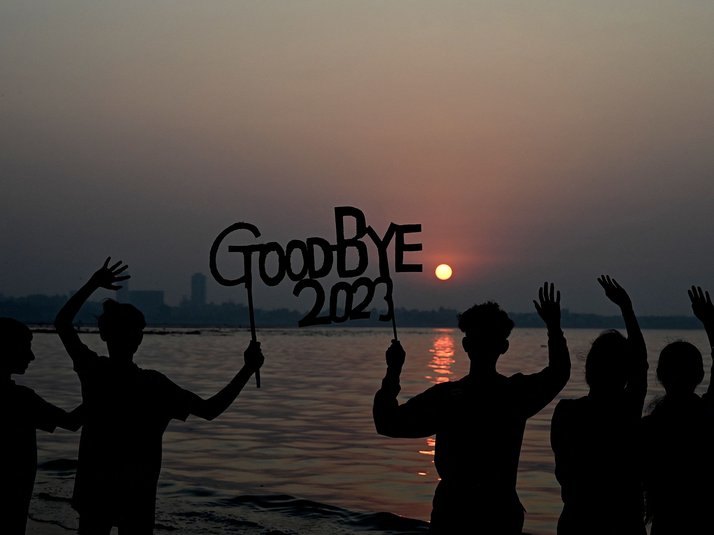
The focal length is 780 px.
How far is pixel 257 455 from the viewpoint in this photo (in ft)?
57.4

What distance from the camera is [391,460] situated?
17177mm

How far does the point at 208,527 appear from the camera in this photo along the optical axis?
448 inches

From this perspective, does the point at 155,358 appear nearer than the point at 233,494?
No

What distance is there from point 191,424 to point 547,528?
12.9 metres

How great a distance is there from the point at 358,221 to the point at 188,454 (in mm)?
13352

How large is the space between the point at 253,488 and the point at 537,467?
6.26 m

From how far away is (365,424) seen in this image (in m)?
22.4

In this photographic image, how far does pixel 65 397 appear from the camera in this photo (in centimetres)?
2686

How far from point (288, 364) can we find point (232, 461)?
116 ft

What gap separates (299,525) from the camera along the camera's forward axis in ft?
38.4

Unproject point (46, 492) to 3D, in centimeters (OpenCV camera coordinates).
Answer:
(-513, 373, 1276)

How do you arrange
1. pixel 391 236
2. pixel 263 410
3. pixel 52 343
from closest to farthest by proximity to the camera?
pixel 391 236 → pixel 263 410 → pixel 52 343

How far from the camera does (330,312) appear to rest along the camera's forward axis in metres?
5.29

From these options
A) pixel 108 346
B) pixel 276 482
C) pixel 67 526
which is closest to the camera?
pixel 108 346

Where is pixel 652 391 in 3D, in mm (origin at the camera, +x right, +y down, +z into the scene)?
(13497, 5671, 35902)

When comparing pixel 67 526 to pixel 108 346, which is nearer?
pixel 108 346

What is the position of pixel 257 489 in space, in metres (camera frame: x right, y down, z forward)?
(-1.83, 4.06, 14.20)

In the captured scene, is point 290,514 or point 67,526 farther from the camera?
point 290,514

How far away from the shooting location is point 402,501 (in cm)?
1354

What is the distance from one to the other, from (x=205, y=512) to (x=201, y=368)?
33190 mm

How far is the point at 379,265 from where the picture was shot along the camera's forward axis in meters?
5.22

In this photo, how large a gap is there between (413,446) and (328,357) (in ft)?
141
